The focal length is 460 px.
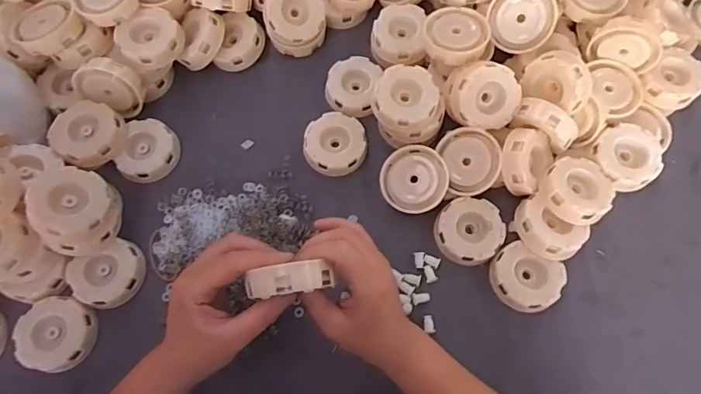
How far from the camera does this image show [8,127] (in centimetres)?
47.8

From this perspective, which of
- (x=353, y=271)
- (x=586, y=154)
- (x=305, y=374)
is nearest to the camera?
(x=353, y=271)

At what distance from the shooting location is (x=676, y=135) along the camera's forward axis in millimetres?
497

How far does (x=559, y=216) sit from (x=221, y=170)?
0.342 m

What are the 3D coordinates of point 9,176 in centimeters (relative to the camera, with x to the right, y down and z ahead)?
(-29.8, -1.8, 39.9)

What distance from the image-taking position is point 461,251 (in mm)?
445

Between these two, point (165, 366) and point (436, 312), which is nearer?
point (165, 366)

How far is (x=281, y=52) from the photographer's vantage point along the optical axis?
0.527 metres

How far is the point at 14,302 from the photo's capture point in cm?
43.1

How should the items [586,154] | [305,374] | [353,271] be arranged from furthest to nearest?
[586,154] → [305,374] → [353,271]

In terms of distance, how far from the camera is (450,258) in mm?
449

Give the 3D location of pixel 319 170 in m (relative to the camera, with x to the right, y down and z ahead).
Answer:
(-0.033, -0.028, 0.478)

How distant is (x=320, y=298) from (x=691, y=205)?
0.404 m

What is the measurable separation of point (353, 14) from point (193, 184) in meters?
0.264

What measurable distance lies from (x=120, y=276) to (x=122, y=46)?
9.11 inches

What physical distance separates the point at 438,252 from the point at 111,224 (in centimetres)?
31.6

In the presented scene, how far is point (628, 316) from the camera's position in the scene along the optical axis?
1.444 ft

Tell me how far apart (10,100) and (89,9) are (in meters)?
0.126

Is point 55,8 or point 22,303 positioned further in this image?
point 55,8

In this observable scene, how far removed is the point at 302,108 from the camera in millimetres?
509

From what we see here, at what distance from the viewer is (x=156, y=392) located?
339 millimetres

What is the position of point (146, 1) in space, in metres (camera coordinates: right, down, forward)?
(-0.218, -0.209, 0.488)

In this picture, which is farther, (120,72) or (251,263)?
(120,72)
